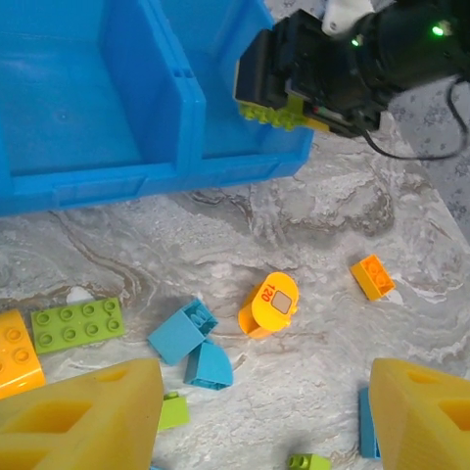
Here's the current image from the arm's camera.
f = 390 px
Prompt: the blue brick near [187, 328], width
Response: It's about 1.2 inches across.

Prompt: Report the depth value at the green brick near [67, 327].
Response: Maybe 11.4 inches.

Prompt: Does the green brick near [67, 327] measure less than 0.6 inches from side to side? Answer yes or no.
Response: no

